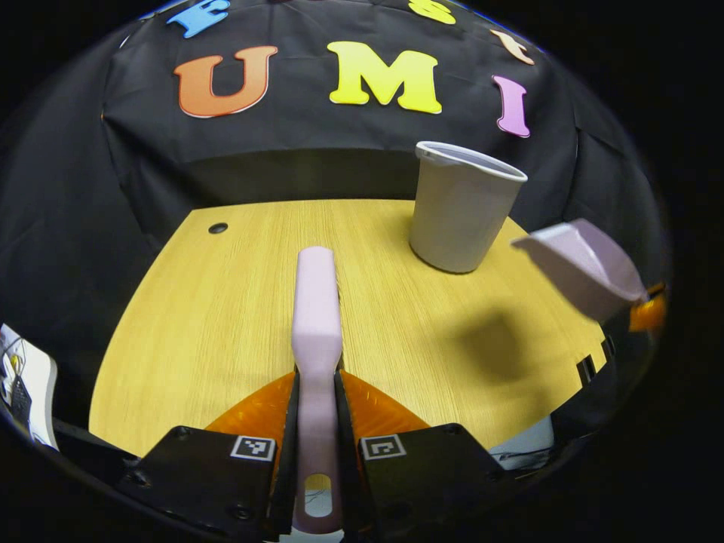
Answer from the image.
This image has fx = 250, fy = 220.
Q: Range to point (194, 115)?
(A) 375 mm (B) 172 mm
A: (A) 375 mm
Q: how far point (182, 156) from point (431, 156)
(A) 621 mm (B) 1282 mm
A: (A) 621 mm
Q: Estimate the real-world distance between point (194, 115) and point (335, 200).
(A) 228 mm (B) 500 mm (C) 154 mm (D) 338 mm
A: (B) 500 mm
